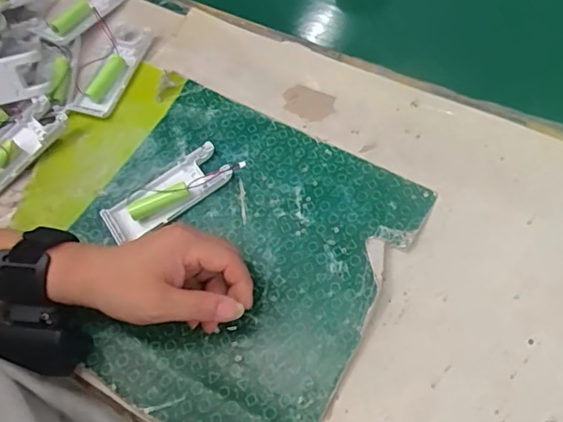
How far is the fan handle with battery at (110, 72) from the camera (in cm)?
49.5
